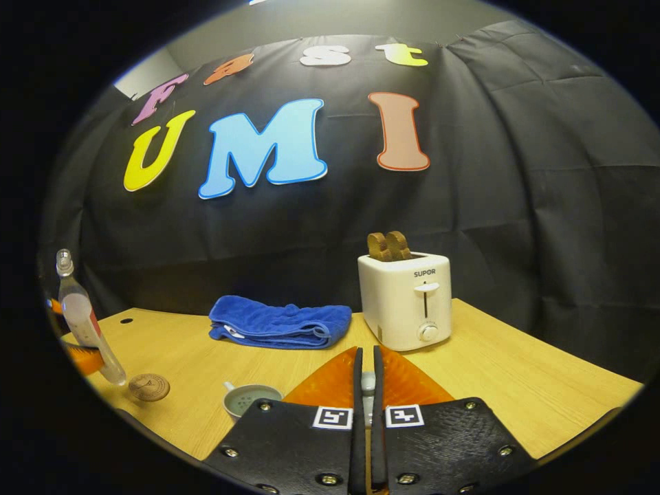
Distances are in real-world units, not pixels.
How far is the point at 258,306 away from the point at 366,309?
10.89 inches

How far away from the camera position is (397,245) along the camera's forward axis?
0.388m

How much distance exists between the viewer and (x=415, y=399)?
6.8 cm

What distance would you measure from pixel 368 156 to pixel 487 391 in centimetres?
60.0

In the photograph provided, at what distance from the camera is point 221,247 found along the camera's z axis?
1.698 feet

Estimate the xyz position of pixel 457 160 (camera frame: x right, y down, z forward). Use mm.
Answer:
(365, -300, 524)

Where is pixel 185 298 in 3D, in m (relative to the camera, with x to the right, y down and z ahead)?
(-0.434, 0.161, 0.535)

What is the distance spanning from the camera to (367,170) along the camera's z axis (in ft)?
1.727

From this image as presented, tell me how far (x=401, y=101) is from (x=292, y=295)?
2.383ft

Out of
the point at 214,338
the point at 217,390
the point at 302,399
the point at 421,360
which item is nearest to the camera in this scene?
the point at 302,399

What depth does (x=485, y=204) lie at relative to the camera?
18.86 inches

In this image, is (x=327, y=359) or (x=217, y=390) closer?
(x=217, y=390)

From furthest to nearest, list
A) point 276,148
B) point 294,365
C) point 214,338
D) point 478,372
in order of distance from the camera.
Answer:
point 276,148
point 214,338
point 294,365
point 478,372

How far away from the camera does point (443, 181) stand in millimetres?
539

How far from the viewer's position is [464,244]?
530 millimetres

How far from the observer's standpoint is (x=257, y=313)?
0.489 m

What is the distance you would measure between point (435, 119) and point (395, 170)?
10.99 inches

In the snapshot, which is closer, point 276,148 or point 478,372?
point 478,372

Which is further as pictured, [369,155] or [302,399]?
[369,155]

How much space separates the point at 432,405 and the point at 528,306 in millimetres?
586

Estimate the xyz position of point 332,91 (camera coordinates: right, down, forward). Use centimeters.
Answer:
(-1.9, -54.5, 51.7)

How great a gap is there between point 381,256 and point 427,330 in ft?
0.548

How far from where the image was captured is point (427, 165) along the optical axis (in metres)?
0.537
